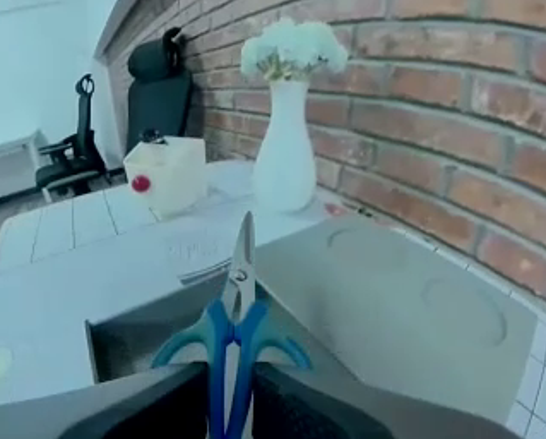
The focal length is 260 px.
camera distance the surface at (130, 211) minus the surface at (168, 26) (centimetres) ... -45
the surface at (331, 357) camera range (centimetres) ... 15
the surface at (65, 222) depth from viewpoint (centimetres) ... 36
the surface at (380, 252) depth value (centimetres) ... 25
